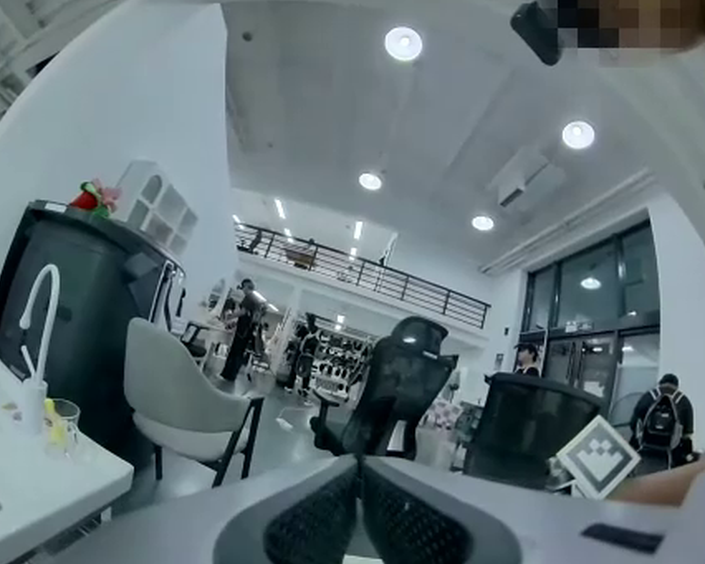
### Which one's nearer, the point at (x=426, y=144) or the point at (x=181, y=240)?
point at (x=181, y=240)

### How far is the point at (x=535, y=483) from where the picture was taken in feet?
2

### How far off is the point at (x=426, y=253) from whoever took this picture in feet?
23

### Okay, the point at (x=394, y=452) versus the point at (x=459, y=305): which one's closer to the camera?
point at (x=394, y=452)

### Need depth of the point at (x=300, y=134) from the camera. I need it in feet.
19

